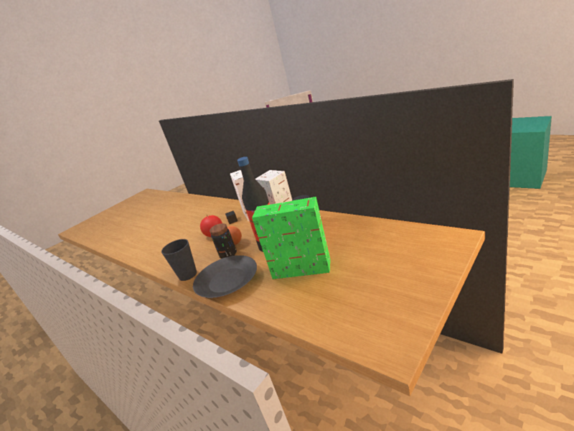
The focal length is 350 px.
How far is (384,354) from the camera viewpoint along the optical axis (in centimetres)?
67.9

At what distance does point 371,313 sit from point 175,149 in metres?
1.727

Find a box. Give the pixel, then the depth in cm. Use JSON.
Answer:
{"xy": [293, 238], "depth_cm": 90.7}

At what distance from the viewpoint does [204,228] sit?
1263mm

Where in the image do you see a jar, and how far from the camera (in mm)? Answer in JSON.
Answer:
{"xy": [222, 241], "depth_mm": 1102}

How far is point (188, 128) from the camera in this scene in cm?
195.3

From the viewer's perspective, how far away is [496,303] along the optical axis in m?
1.308

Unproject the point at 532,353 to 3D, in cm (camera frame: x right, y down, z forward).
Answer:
(95.8, 53.7, 137.9)

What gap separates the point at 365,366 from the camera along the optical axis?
0.666m

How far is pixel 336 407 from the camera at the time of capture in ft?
4.529

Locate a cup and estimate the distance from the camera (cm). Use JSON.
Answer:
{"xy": [180, 258], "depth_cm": 104.3}

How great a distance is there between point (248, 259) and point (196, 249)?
0.275 metres

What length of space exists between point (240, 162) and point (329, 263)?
1.244ft

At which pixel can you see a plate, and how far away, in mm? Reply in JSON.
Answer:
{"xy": [224, 276], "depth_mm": 1047}

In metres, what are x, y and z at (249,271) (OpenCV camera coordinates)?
(-0.110, 0.162, 1.027)

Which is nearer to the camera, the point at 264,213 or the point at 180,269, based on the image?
the point at 264,213

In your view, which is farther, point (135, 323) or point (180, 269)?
point (180, 269)

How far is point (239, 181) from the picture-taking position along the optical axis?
1.277m

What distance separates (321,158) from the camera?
4.852 ft

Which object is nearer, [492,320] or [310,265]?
[310,265]

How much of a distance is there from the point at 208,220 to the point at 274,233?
0.438 metres
